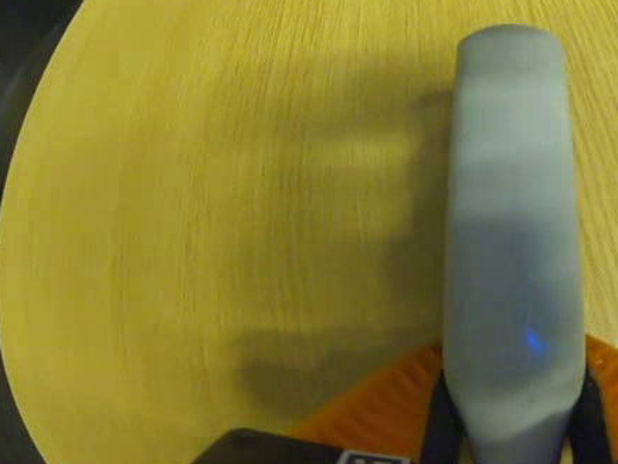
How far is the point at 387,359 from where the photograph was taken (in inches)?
6.65

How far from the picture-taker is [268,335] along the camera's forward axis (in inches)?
7.72

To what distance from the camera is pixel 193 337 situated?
216 mm

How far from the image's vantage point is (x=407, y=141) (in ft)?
0.62

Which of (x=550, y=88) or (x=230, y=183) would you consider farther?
(x=230, y=183)

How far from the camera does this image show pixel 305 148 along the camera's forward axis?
0.21 m

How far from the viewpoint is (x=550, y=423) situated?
0.10 metres

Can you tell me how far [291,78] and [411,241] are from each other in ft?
0.40

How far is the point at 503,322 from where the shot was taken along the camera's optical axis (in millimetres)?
105

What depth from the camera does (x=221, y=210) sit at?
0.23 metres

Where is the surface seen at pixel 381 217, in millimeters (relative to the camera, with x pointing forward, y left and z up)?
(184, -30, 7)

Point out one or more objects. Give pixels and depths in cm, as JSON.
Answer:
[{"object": "broom", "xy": [513, 214], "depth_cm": 10.9}]

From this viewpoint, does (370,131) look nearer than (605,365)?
No

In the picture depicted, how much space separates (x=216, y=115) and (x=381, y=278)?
0.14m

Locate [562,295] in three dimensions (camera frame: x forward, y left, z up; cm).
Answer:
(10.1, -6.1, -2.1)

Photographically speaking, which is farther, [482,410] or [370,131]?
[370,131]

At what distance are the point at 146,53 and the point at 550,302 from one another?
0.33m

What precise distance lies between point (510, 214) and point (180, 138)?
0.669 ft
